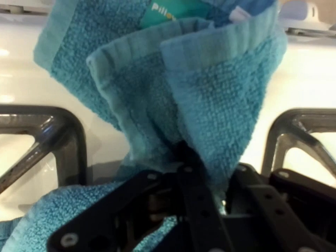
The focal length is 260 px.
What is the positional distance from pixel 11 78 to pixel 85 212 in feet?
0.340

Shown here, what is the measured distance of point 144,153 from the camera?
5.77 inches

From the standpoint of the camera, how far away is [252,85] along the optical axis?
0.410ft

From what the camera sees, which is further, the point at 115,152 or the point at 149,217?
the point at 115,152

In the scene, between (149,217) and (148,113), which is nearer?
(149,217)

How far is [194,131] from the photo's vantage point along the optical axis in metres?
0.128

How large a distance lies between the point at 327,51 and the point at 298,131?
5.9 cm

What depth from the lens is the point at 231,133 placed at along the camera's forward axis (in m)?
0.125

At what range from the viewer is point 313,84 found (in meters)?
0.193

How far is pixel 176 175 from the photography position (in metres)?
0.124

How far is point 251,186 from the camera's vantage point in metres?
0.107

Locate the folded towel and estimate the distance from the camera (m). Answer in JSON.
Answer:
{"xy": [219, 87], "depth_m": 0.122}

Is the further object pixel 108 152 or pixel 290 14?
pixel 290 14

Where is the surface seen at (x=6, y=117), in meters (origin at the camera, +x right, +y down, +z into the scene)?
(-0.099, -0.005, 0.153)

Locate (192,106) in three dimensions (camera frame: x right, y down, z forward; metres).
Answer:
(0.012, -0.009, 0.124)

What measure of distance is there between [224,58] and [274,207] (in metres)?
0.066

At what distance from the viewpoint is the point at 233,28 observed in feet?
0.381

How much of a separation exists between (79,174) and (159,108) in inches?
3.17
